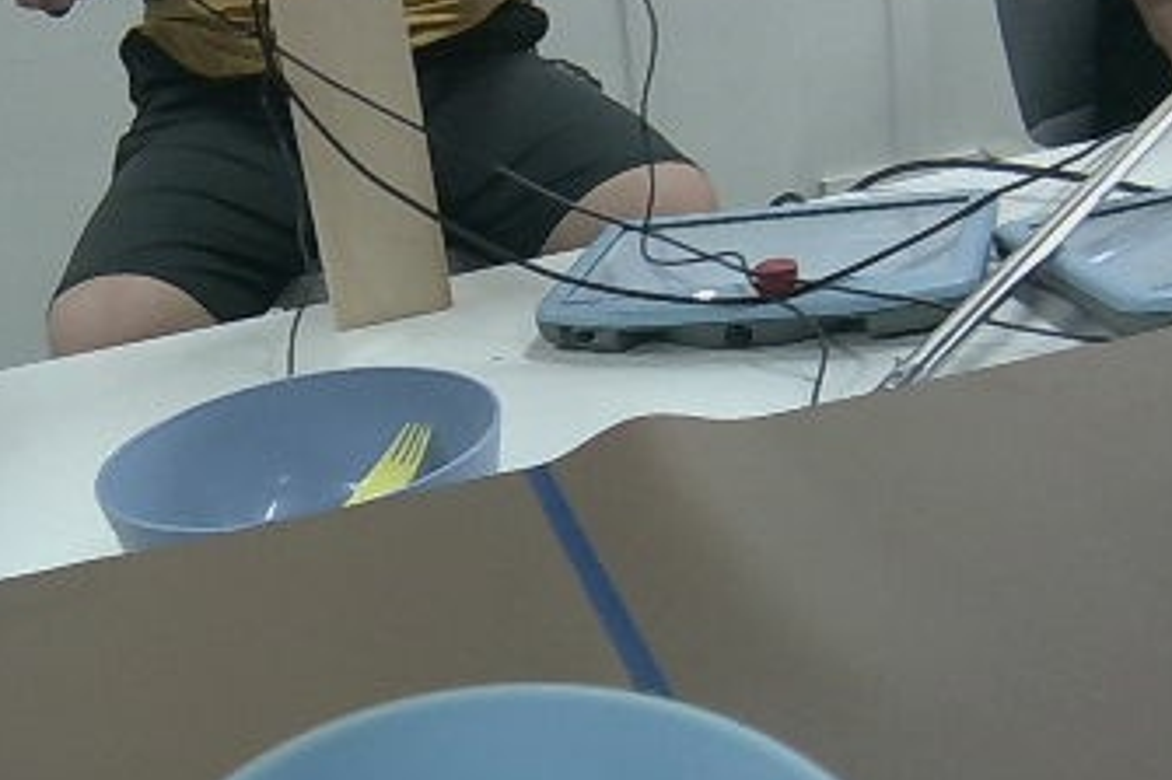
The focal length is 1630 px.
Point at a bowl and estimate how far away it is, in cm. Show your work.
Pixel: (271, 452)
Endpoints: (95, 492), (494, 402)
Apparent size = sqrt((494 - 95)^2 + (492 - 402)^2) = 409 px
True size ≈ 19.7 cm
Depth = focal length * true size / apparent size = 1630 * 19.7 / 409 = 78.5 cm
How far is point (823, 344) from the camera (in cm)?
104.0
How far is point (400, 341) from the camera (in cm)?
120.8
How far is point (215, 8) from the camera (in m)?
1.590
